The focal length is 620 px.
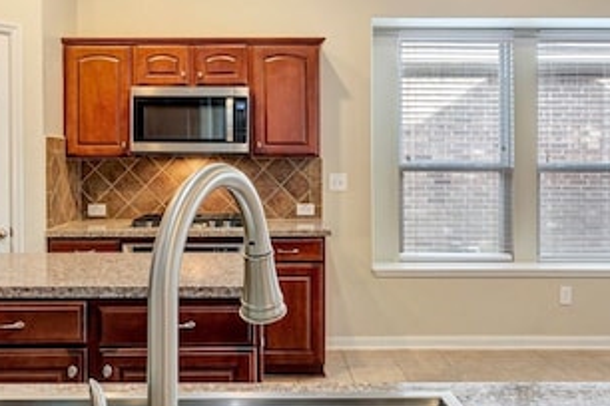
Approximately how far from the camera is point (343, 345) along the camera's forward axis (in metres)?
4.48

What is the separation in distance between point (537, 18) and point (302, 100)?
1811 mm

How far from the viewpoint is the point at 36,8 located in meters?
3.50

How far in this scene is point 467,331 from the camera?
4555 millimetres

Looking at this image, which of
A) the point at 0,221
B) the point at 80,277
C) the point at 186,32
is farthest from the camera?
the point at 186,32

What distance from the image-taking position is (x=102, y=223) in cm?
406

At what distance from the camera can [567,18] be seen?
14.6ft

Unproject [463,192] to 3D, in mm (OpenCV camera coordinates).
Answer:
(1183, -96, 4791)

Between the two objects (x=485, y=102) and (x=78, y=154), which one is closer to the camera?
(x=78, y=154)

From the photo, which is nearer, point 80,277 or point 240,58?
point 80,277

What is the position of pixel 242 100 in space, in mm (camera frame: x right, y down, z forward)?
(-407, -662, 3914)

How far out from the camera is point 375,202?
4728 millimetres

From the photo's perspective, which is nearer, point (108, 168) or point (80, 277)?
point (80, 277)

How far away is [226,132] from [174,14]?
1.01 metres

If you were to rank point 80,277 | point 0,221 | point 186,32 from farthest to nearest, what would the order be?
point 186,32 > point 0,221 > point 80,277

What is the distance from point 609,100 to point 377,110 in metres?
1.74

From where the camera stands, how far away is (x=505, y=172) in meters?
4.78

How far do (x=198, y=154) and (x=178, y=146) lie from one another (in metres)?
0.31

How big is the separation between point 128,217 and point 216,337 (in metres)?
2.40

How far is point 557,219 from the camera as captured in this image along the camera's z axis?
191 inches

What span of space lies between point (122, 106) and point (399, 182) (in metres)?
2.11

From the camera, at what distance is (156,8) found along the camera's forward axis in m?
4.20

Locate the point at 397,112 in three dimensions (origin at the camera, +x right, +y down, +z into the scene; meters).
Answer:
(0.69, -0.69, 4.68)
